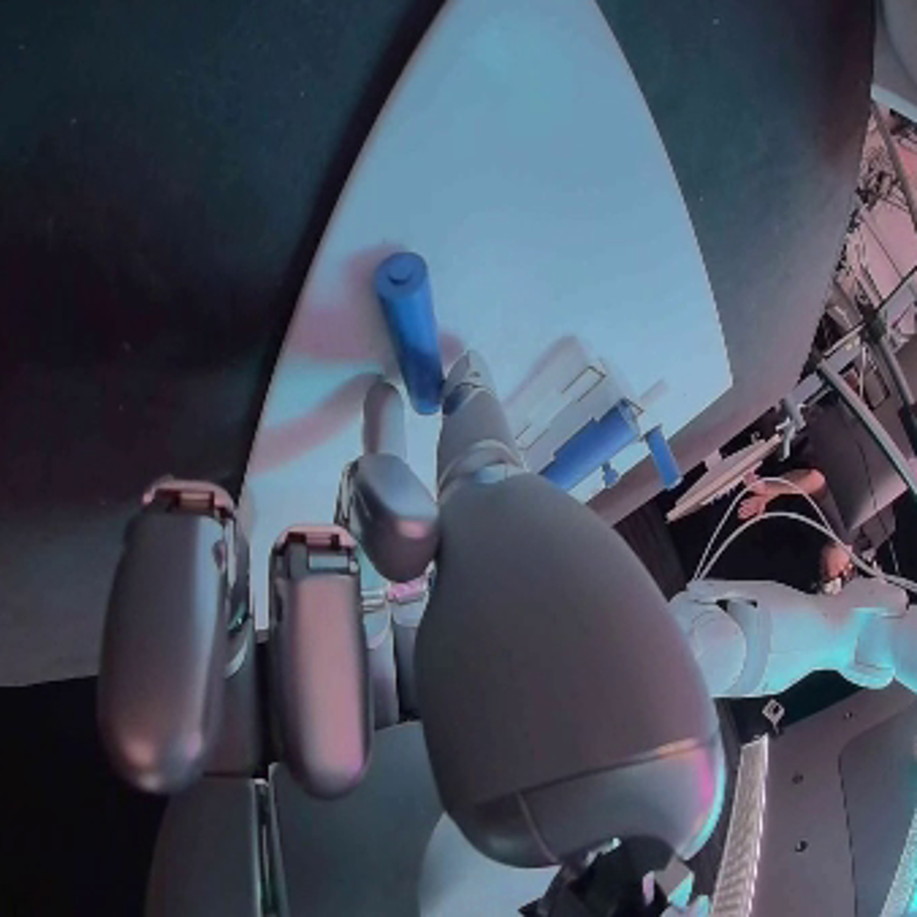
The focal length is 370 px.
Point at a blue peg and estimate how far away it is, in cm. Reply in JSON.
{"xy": [408, 318], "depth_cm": 9.6}
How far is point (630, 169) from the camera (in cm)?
8.9
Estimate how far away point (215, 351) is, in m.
0.09
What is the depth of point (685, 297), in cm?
15.7
